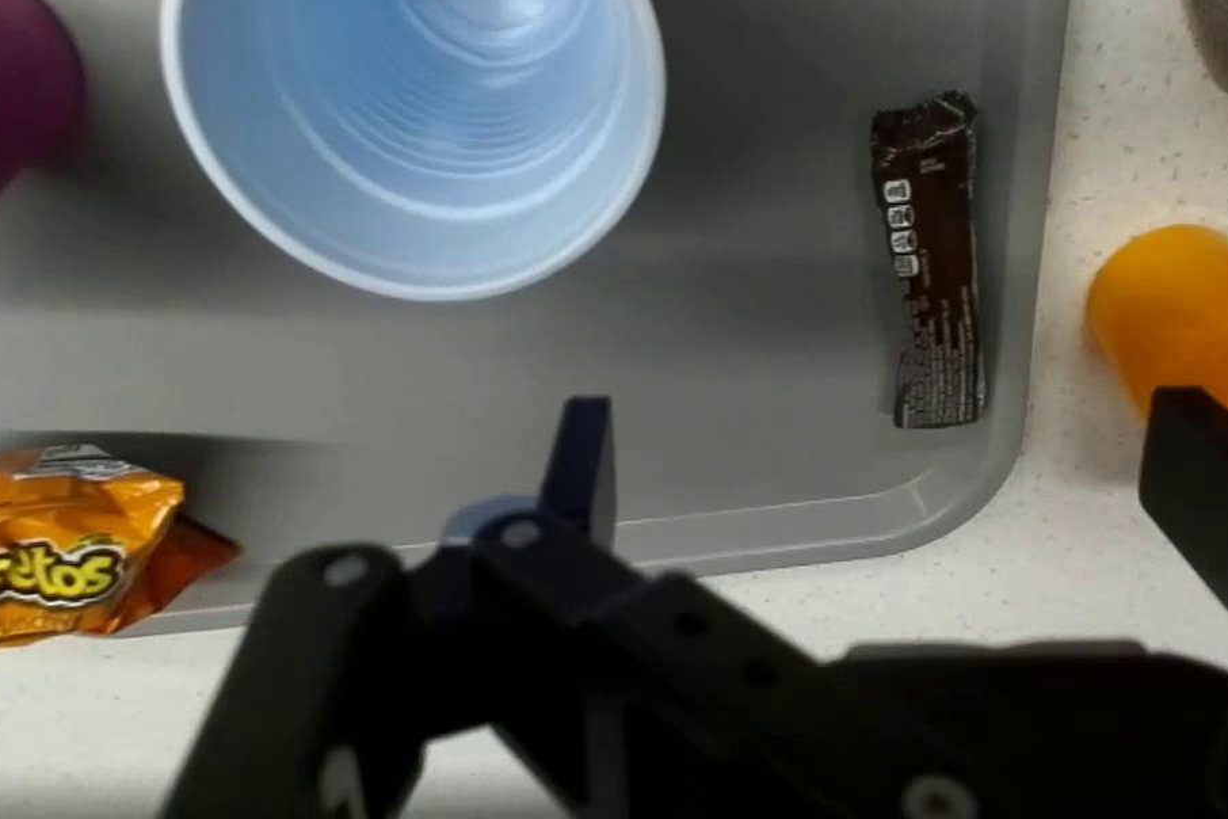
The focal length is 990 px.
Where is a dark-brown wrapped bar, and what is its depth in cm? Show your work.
Pixel: (935, 265)
Edge pixels: (922, 100), (934, 428)
Apparent span = √((934 − 922)² + (428 − 100)²) = 328 px
Actual span ≈ 11.8 cm
Distance from the camera = focal length × actual span / apparent span = 990 × 11.8 / 328 = 35.6 cm
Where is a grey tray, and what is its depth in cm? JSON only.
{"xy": [359, 385], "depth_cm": 36.7}
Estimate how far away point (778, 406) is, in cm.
38.0
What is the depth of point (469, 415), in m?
0.376
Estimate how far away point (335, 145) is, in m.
0.220
